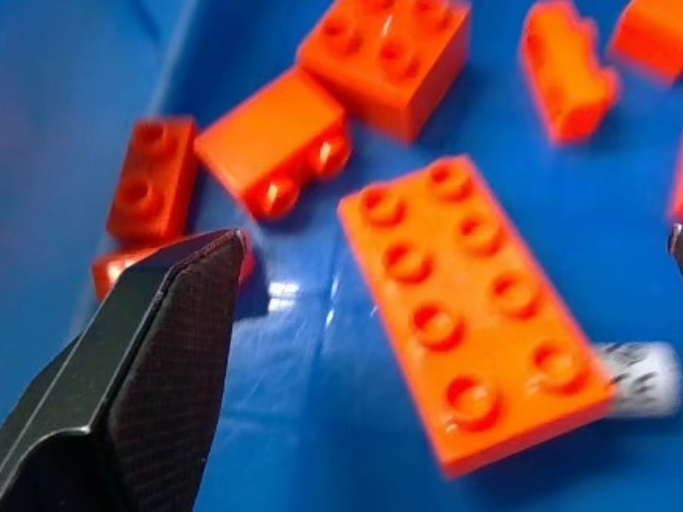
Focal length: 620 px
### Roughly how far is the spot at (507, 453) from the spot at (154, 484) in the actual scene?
about 2.6 inches

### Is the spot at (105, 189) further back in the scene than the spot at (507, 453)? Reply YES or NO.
YES

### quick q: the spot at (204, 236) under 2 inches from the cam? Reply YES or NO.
NO

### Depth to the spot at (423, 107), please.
about 5.9 inches

